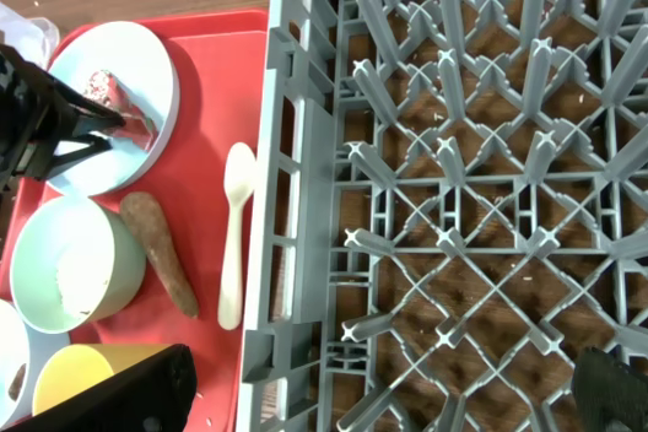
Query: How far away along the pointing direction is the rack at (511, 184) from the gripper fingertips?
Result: approximately 20.0cm
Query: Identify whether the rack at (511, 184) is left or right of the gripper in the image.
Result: right
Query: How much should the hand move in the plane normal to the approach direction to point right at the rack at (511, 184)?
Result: 9.0cm right / 2.4cm down
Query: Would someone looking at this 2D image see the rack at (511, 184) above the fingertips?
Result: yes
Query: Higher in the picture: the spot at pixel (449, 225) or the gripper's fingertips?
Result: the spot at pixel (449, 225)
